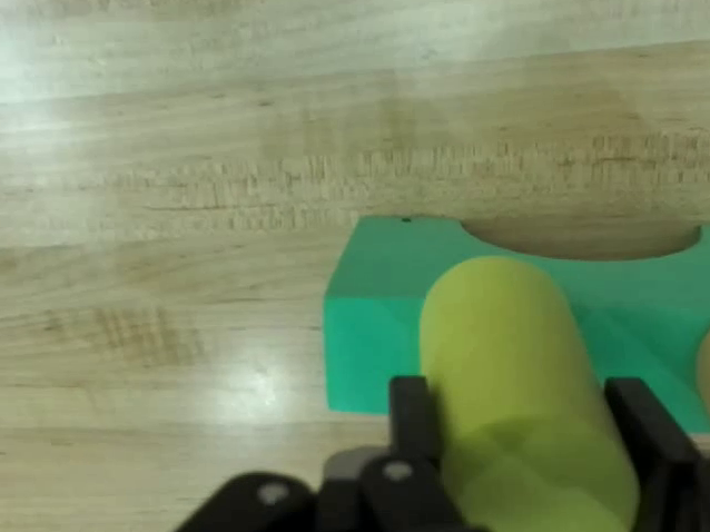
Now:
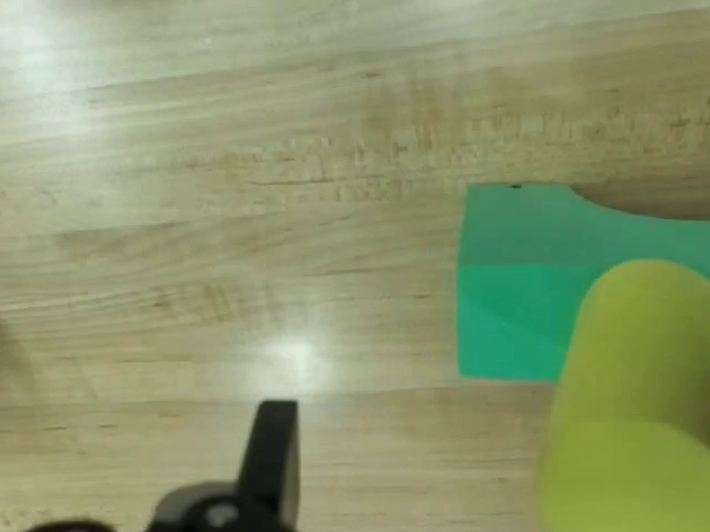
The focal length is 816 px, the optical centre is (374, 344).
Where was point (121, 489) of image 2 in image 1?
[11, 518]
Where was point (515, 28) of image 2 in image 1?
[405, 63]
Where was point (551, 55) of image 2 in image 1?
[440, 91]
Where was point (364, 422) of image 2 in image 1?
[260, 455]
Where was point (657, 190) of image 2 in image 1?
[546, 229]
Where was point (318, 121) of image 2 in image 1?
[211, 148]
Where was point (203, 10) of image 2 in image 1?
[95, 32]
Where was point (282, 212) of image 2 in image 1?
[175, 237]
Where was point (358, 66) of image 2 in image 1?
[251, 94]
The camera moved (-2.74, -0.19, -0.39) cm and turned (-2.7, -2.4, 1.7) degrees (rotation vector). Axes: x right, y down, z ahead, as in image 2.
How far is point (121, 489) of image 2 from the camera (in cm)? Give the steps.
Same point in image 1: (11, 518)
Lens distortion: small
Corrected for the turn = (11, 518) rotated by (2.7, 2.4, -1.7) degrees = (59, 485)
Parallax in x = 59 - 121 = -62 px
Pixels from centre = 59 - 374 = -315 px
Depth = (focal length × move right - pixels from centre × move ahead) / parallax = (816 × (-2.74) - (-315) × (-0.39)) / (-62) = (-2235.84 - 122.85) / (-62) = -2358.69 / (-62) = 38.0 cm
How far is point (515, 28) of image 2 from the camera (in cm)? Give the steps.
Same point in image 1: (405, 63)
Lens distortion: small
Corrected for the turn = (405, 63) rotated by (2.7, 2.4, -1.7) degrees = (431, 17)
Parallax in x = 431 - 515 = -84 px
Pixels from centre = 431 - 374 = 57 px
Depth = (focal length × move right - pixels from centre × move ahead) / parallax = (816 × (-2.74) - 57 × (-0.39)) / (-84) = (-2235.84 - (-22.23)) / (-84) = -2213.61 / (-84) = 26.4 cm
